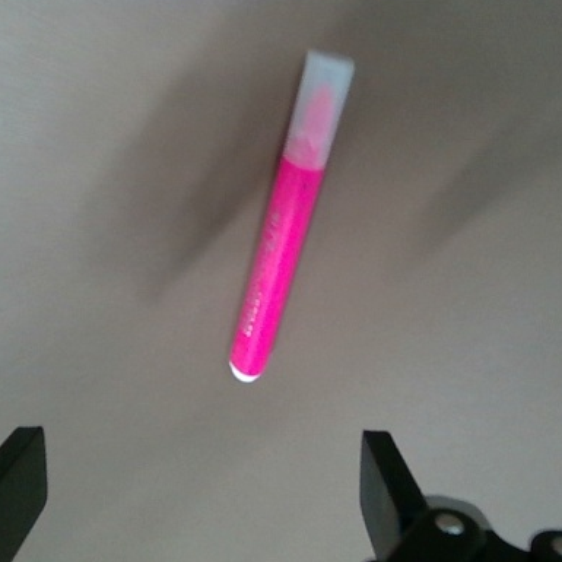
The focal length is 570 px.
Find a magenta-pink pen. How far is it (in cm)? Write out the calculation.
Pixel: (324, 81)
Edges: (266, 212), (308, 223)
Apparent size = √((308 − 266)² + (223 − 212)²) = 43 px
True size ≈ 1.5 cm
Depth = focal length × true size ÷ apparent size = 570 × 1.5 ÷ 43 = 19.9 cm
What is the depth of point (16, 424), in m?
0.251
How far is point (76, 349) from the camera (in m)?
0.234
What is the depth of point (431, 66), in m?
0.188
